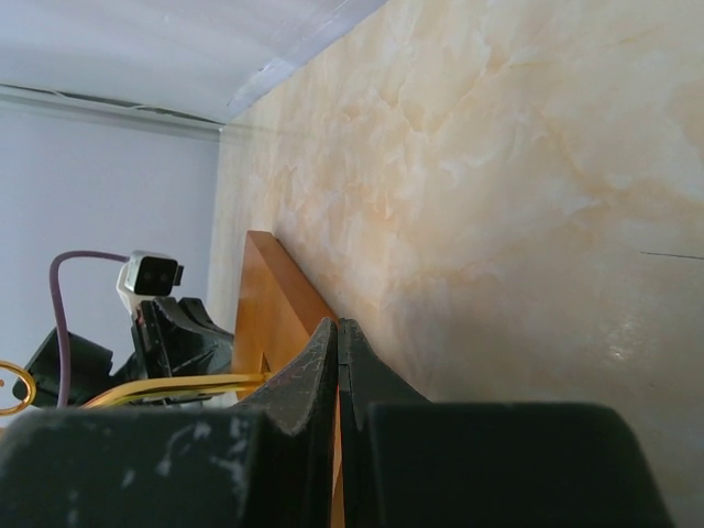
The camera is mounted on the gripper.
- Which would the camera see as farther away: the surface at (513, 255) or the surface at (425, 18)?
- The surface at (425, 18)
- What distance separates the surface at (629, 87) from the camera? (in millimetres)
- Roughly 80 mm
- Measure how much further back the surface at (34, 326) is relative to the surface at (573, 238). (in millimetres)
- Roughly 627 mm
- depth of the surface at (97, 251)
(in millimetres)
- Roughly 682 mm
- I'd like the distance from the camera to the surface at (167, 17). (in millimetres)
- Roughly 290 mm
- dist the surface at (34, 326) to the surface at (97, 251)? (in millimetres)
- Roughly 182 mm
